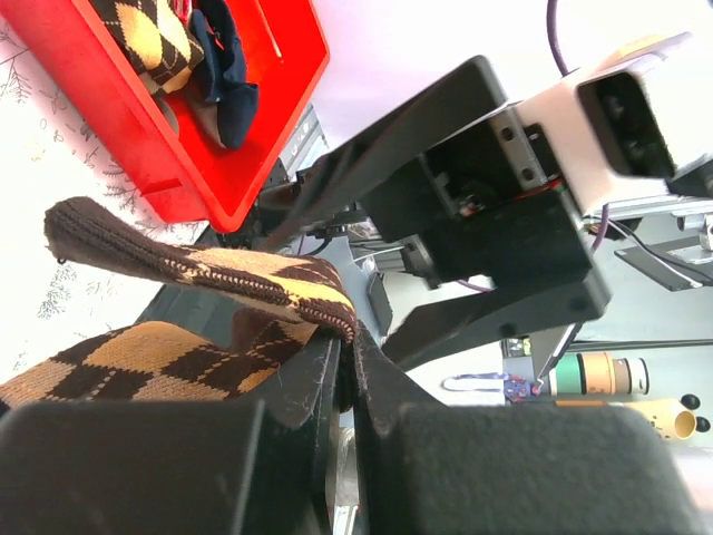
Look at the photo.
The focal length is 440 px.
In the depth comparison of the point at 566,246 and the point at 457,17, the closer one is the point at 566,246.
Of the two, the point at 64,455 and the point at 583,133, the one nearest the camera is the point at 64,455.
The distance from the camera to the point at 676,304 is 2.562 m.
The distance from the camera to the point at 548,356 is 0.767 m.
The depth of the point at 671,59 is 0.133 m.
